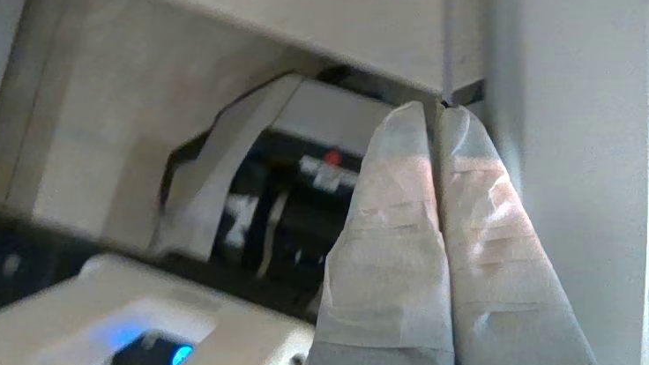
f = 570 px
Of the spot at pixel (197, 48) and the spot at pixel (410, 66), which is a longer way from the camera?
the spot at pixel (197, 48)
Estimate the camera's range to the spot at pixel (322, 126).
0.99 m
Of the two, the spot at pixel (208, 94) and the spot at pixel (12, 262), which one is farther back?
the spot at pixel (208, 94)
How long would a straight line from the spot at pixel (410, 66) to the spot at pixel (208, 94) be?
0.89 m
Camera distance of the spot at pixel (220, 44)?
1.21 m
